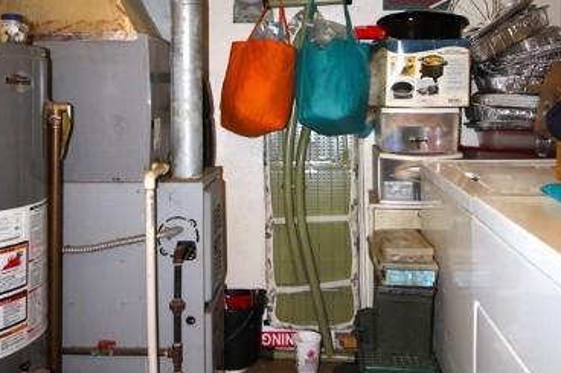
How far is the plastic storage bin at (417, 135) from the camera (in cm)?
215.6
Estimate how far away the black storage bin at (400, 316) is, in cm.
151.5
